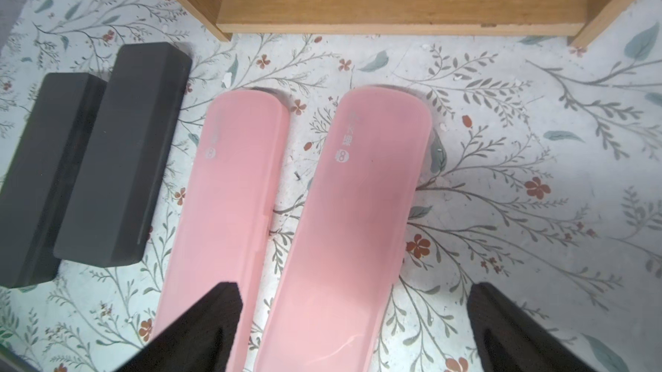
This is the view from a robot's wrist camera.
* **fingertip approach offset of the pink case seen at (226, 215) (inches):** 4
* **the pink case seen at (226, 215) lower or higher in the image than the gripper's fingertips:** higher
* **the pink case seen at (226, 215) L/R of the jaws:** left
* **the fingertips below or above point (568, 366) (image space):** above
